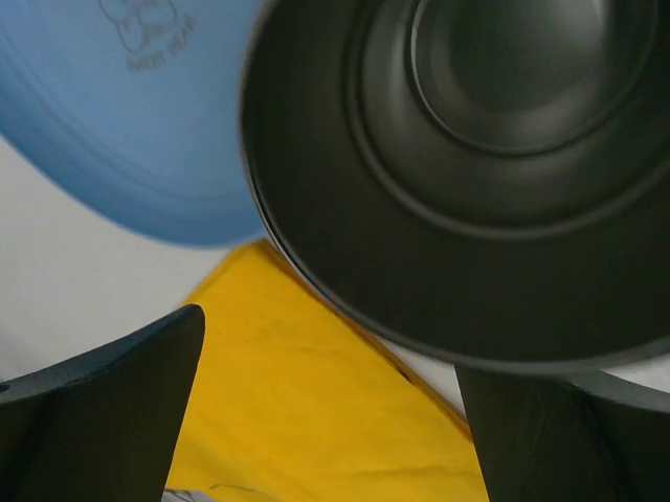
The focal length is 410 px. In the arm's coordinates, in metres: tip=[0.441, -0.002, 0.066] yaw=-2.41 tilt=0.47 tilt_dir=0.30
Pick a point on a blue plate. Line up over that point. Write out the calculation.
Blue plate: pixel (119, 89)
Going straight down, the gripper lands at: (366, 246)
Error right in the image ≈ -0.118 m
Error up in the image ≈ 0.052 m
Image right, in the arm's axes = (cos(yaw), sin(yaw)) = (cos(-2.41), sin(-2.41)) = (-0.744, -0.668)
Image up, in the arm's axes = (-sin(yaw), cos(yaw)) = (0.668, -0.744)
Move = error right × image right + error up × image up = -0.118 × (-0.744, -0.668) + 0.052 × (0.668, -0.744) = (0.123, 0.040) m
Goal = tip + move = (0.441, -0.002) + (0.123, 0.040) = (0.564, 0.038) m
Length of the move = √(0.123² + 0.040²) = 0.129 m
Lined up already (within 0.02 m)? 0.129 ≥ 0.02, so no
